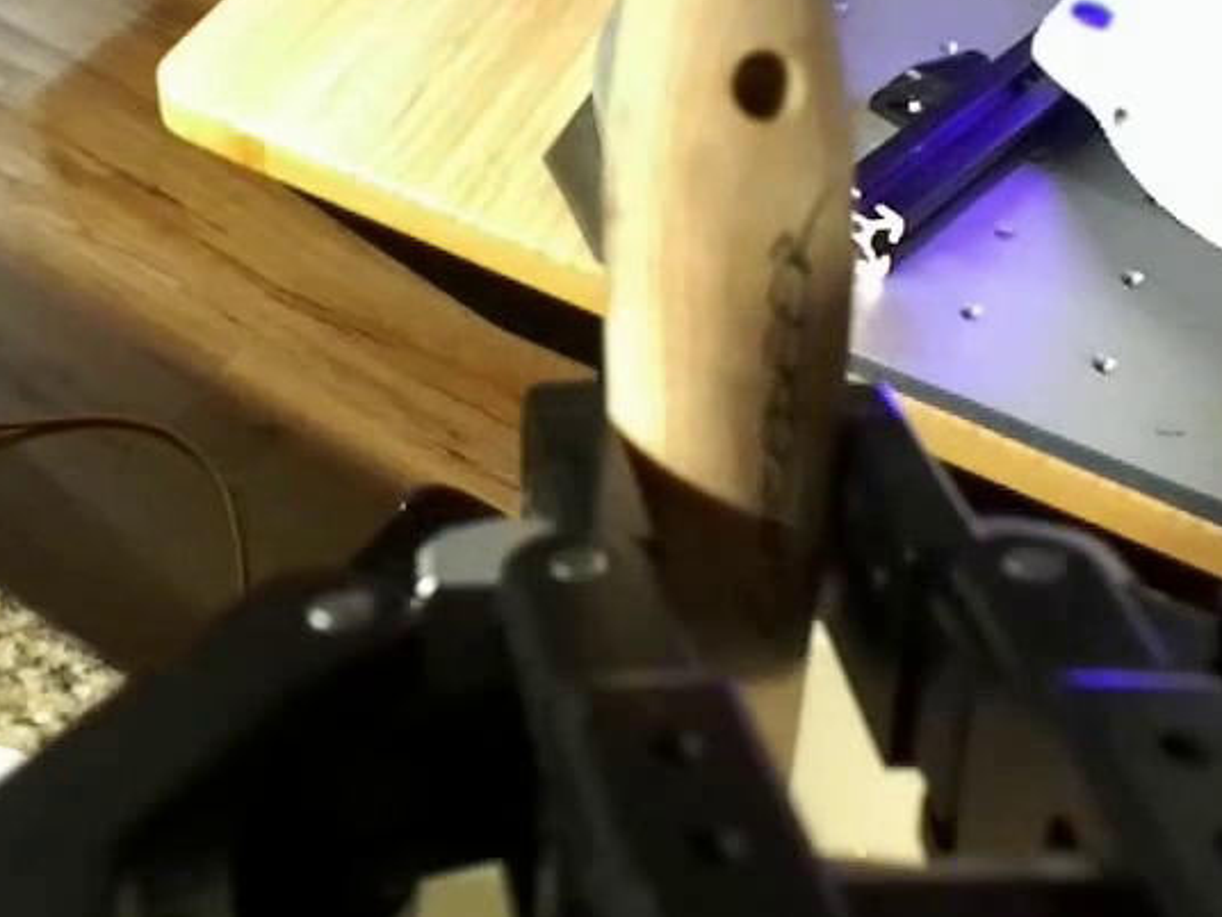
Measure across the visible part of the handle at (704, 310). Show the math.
Physical size ≈ 2.1 cm
Edge pixels: (606, 311), (846, 309)
Size in pixels = √((846 − 606)² + (311 − 309)²) = 240 px
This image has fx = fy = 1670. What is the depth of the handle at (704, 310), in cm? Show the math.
Distance = focal length × physical size / size in pixels = 1670 × 2.1 / 240 = 14.6 cm
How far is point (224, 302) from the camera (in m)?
1.693
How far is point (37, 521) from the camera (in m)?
1.504
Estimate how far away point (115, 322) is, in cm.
166.6
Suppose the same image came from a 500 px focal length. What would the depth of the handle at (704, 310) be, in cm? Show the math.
Distance = focal length × physical size / size in pixels = 500 × 2.1 / 240 = 4.4 cm
